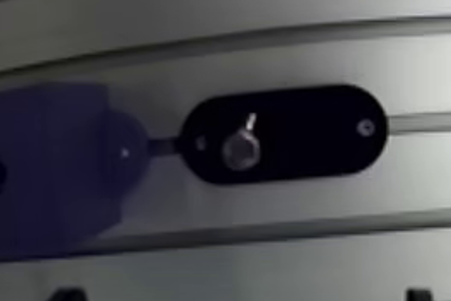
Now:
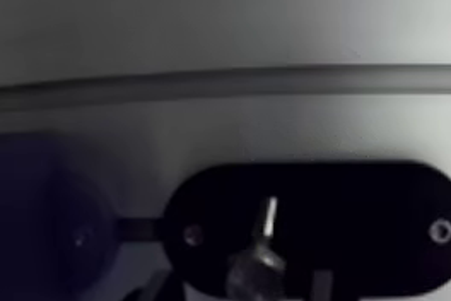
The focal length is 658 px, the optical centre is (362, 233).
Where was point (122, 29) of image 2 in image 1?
[148, 13]
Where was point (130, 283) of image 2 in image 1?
[159, 185]
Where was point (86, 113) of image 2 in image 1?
[125, 71]
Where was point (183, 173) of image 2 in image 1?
[194, 105]
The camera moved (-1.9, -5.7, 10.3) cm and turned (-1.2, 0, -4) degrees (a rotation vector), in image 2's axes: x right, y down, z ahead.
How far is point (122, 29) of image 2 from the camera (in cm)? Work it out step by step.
Same point in image 1: (148, 13)
Lens distortion: too large to triangulate
Estimated depth ≈ 20.9 cm
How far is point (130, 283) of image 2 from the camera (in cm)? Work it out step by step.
Same point in image 1: (159, 185)
Lens distortion: too large to triangulate
Estimated depth ≈ 22.9 cm
